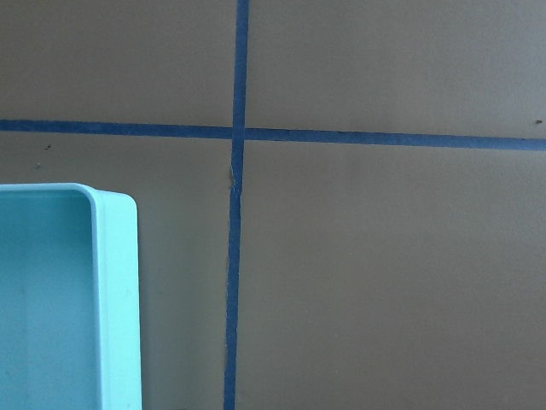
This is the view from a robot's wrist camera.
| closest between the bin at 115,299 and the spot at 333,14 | the bin at 115,299 |
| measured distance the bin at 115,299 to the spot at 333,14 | 28.7 cm |
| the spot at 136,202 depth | 34.1 cm |
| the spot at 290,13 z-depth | 33.7 cm |
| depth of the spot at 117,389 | 27.4 cm |
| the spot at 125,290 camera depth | 30.0 cm |
